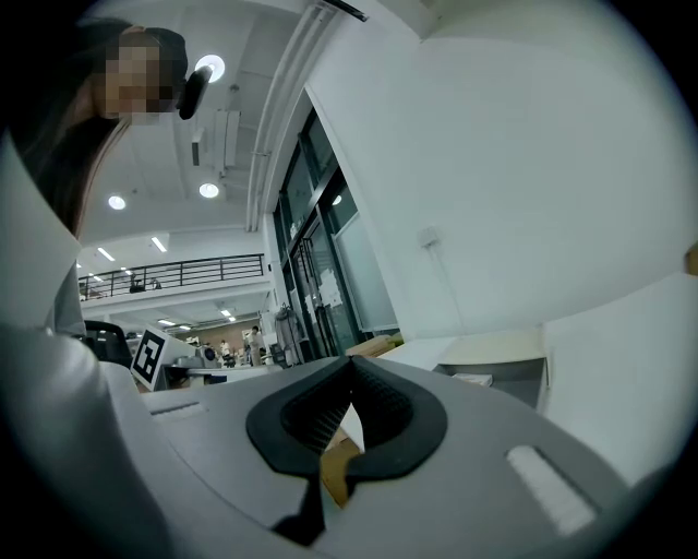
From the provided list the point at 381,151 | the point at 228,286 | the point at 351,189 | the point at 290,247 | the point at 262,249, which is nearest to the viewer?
the point at 381,151

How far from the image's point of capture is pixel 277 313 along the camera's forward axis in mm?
3160

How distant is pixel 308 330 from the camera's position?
3.079 metres

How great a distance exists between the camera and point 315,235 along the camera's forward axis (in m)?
2.498

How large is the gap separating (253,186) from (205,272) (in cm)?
276.2

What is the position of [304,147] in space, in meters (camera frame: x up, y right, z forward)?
(2.405, -0.862, 2.580)

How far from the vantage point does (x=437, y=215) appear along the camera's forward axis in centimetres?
71.3

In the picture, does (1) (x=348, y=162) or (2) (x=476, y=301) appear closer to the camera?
(2) (x=476, y=301)

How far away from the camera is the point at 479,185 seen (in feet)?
1.739

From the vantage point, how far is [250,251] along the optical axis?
4489 millimetres

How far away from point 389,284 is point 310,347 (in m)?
2.795

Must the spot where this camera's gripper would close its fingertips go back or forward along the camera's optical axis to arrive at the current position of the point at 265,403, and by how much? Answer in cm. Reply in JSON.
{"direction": "back", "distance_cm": 5.8}

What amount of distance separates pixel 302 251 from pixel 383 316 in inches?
73.97

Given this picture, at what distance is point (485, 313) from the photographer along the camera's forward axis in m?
0.580

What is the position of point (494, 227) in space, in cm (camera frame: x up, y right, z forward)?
(19.1, 57.3, 51.7)

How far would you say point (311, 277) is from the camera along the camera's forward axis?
262.9 cm

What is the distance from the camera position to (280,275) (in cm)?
408.1

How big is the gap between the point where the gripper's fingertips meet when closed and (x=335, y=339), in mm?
2403

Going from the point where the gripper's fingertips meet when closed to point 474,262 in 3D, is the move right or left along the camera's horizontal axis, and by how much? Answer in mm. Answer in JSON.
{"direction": "right", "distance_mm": 539}

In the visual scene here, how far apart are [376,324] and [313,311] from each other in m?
1.349

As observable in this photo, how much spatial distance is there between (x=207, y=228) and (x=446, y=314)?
5984 mm

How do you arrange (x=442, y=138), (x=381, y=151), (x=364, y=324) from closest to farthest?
(x=442, y=138) → (x=381, y=151) → (x=364, y=324)

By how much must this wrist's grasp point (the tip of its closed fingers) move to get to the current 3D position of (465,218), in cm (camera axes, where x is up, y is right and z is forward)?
(30.1, 50.6, 50.5)

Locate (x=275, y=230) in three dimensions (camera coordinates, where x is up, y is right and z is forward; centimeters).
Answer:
(129.9, -218.1, 443.7)

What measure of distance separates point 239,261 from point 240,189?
212.6cm

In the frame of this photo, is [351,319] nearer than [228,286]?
Yes
